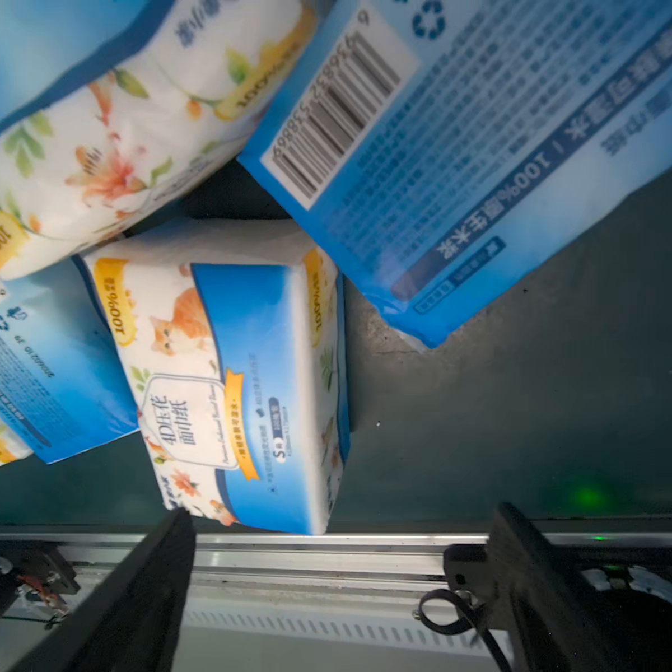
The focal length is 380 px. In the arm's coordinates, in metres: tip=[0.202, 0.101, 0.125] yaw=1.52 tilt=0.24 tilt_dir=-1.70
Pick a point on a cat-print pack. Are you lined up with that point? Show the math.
Cat-print pack: pixel (237, 377)
Going straight down, the gripper lands at: (385, 327)
Gap right in the picture ≈ -0.051 m
Gap up in the picture ≈ 0.005 m, after correcting for the viewing angle (in raw pixels, the point is below the landing spot)
Picture right, in the arm's axes = (cos(yaw), sin(yaw)) = (cos(1.52), sin(1.52)) = (0.051, 0.999)
Picture up, in the arm's axes = (-sin(yaw), cos(yaw)) = (-0.999, 0.051)
Move = gap right × picture right + gap up × picture up = -0.051 × (0.051, 0.999) + 0.005 × (-0.999, 0.051) = (-0.008, -0.051) m
Goal = tip + move = (0.202, 0.101) + (-0.008, -0.051) = (0.194, 0.050) m
Length of the move = √((-0.008)² + (-0.051)²) = 0.052 m
Lined up (within 0.02 m)? 0.052 ≥ 0.02, so no
